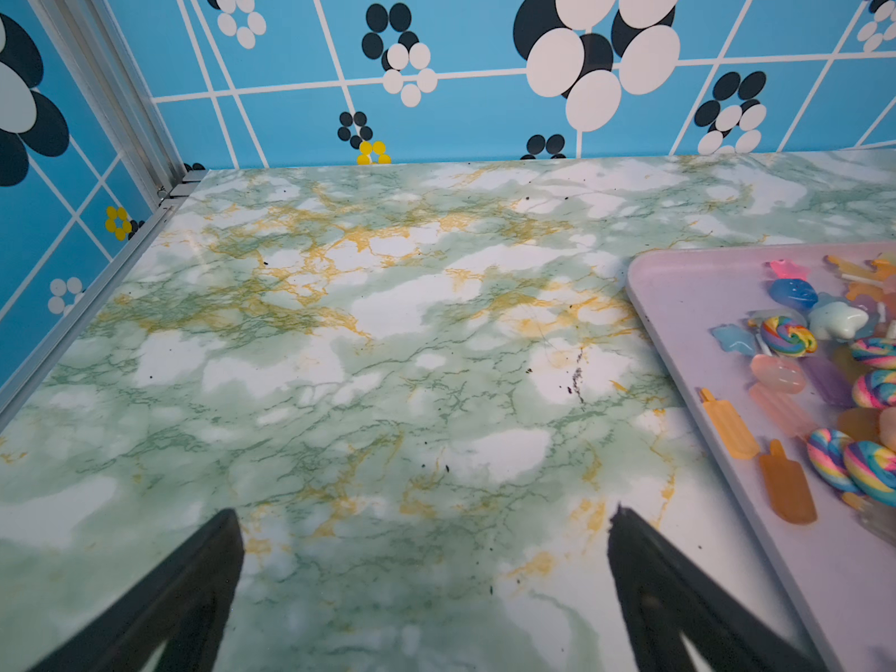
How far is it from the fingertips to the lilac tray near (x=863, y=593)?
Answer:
189 mm
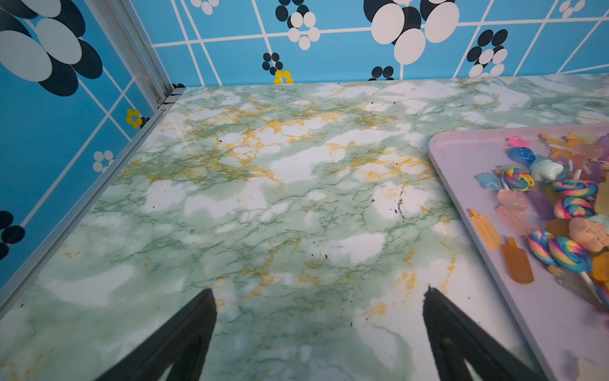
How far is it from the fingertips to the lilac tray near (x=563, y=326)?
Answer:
184 mm
